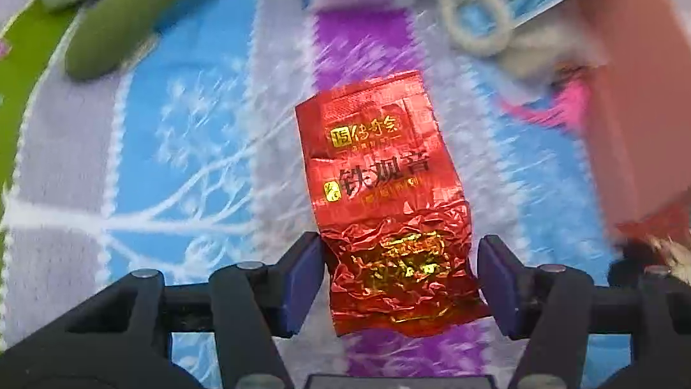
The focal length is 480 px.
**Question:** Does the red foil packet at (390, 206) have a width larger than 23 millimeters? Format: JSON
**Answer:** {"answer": true}

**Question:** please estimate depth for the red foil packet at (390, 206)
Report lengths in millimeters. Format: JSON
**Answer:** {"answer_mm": 154}

